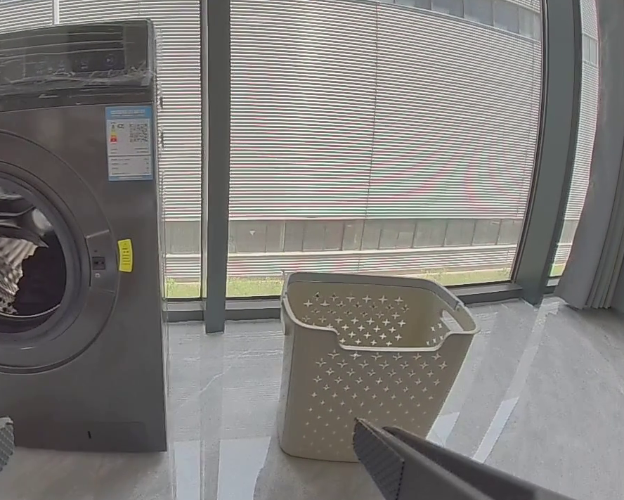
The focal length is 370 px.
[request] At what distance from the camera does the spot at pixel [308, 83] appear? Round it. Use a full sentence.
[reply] The camera is separated from the spot at pixel [308, 83] by 111 cm.
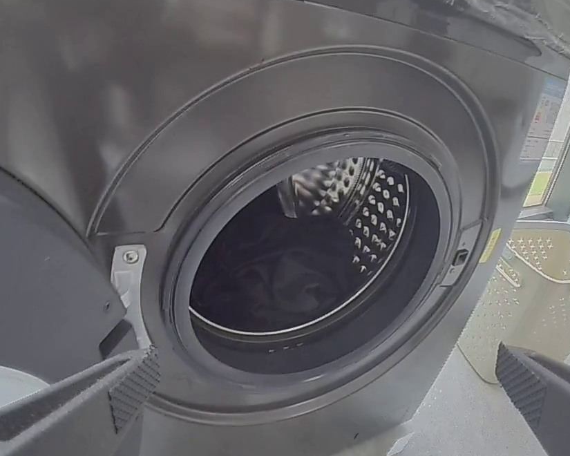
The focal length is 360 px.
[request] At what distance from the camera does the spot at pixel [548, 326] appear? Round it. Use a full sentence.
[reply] The camera is separated from the spot at pixel [548, 326] by 69 cm.
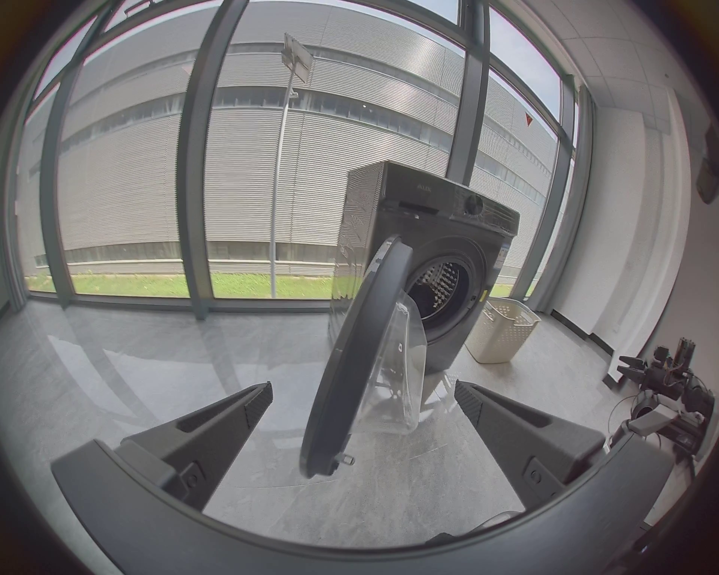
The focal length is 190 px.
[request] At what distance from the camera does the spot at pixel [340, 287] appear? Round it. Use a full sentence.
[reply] The camera is separated from the spot at pixel [340, 287] by 74 cm.
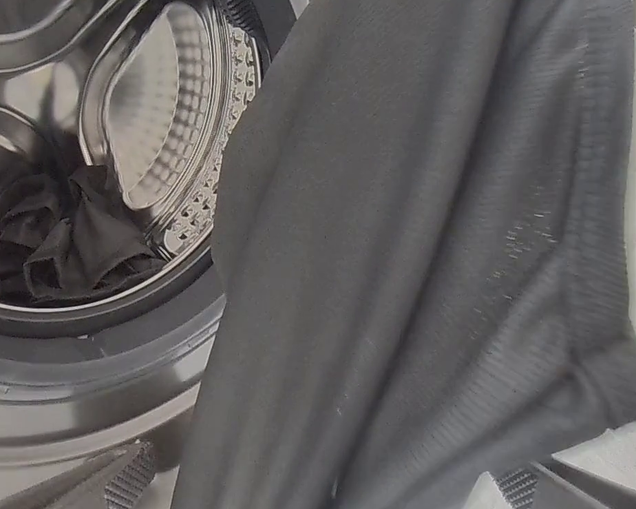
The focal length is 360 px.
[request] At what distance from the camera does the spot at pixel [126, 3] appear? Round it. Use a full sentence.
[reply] The camera is separated from the spot at pixel [126, 3] by 35 cm.
